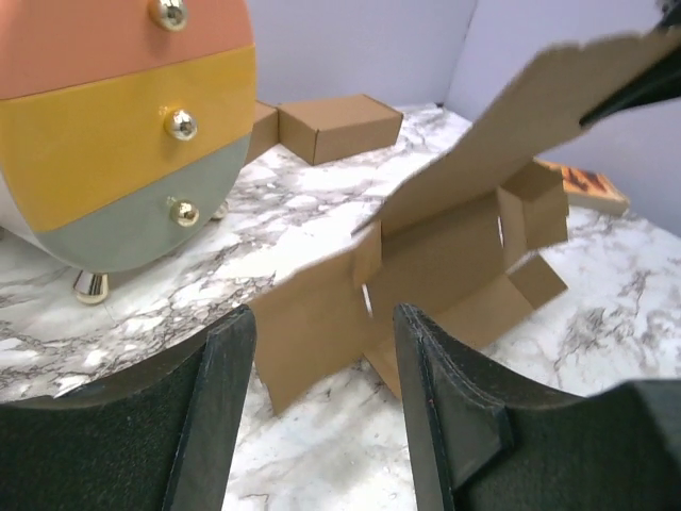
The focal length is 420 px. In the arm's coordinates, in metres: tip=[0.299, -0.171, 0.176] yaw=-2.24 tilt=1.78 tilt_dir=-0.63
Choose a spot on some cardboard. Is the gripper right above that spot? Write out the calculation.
Cardboard: pixel (438, 258)
Spot straight below the gripper: (282, 505)
Error right in the picture: about 0.110 m
Error up in the picture: about 0.181 m
Picture right, in the arm's axes = (cos(yaw), sin(yaw)) = (cos(-2.24), sin(-2.24)) = (-0.620, -0.784)
Picture up, in the arm's axes = (-sin(yaw), cos(yaw)) = (0.784, -0.620)
Move = error right * picture right + error up * picture up = 0.110 * (-0.620, -0.784) + 0.181 * (0.784, -0.620) = (0.074, -0.198) m
New position = tip + move = (0.299, -0.171) + (0.074, -0.198) = (0.373, -0.369) m
Distance to move = sqrt(0.074^2 + (-0.198)^2) = 0.211 m
Lined up (within 0.02 m)? 0.211 >= 0.02, so no
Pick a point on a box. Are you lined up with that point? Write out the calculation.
Box: pixel (320, 130)
Spot straight below the gripper: (282, 505)
Error right in the picture: about -0.002 m
Error up in the picture: about 0.434 m
Picture right, in the arm's axes = (cos(yaw), sin(yaw)) = (cos(-2.24), sin(-2.24)) = (-0.620, -0.784)
Picture up, in the arm's axes = (-sin(yaw), cos(yaw)) = (0.784, -0.620)
Move = error right * picture right + error up * picture up = -0.002 * (-0.620, -0.784) + 0.434 * (0.784, -0.620) = (0.341, -0.268) m
New position = tip + move = (0.299, -0.171) + (0.341, -0.268) = (0.640, -0.439) m
Distance to move = sqrt(0.341^2 + (-0.268)^2) = 0.434 m
Lined up (within 0.02 m)? 0.434 >= 0.02, so no
